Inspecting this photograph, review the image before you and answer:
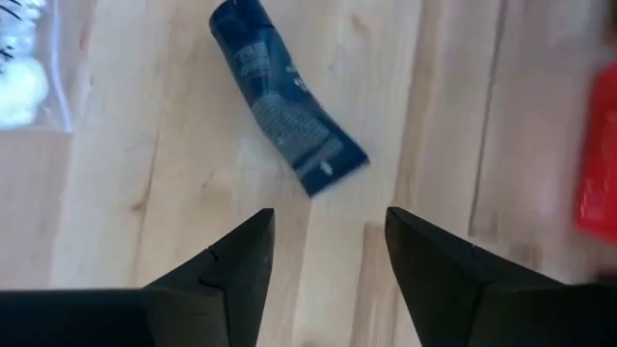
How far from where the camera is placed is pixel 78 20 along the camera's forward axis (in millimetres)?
169

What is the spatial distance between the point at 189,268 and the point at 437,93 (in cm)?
15.8

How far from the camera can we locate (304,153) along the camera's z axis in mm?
150

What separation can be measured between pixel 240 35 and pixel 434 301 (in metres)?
0.13

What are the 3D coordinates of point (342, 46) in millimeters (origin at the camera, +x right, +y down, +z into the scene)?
(19, -70, 172)

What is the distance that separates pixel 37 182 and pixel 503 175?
255 mm

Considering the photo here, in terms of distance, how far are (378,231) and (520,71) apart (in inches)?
4.70

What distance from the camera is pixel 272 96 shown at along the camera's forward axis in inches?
5.65

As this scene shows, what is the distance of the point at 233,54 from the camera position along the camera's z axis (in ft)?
0.48

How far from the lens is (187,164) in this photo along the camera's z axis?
0.559 feet

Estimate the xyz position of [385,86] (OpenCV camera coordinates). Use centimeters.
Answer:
(4.2, -4.8, 17.3)

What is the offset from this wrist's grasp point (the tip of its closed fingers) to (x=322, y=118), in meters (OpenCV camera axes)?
(-0.004, -0.044, 0.036)

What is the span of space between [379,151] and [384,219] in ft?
0.12

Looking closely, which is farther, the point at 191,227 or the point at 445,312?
the point at 191,227

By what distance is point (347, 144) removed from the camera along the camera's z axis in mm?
140

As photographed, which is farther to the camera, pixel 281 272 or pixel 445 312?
pixel 281 272

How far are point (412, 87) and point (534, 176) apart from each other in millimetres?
84

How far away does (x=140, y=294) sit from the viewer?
3.5cm

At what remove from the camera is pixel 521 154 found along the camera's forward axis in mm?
173

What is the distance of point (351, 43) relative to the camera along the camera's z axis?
17.3cm

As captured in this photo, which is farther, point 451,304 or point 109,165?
point 109,165

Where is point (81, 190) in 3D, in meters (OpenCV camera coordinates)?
(-0.123, 0.009, 0.169)

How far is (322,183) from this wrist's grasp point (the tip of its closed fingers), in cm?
5.3

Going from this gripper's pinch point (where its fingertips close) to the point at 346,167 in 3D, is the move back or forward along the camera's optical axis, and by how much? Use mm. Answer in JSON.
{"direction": "forward", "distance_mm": 38}

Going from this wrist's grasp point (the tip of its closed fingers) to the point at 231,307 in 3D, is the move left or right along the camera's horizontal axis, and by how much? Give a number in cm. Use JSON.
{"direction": "left", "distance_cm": 2.6}
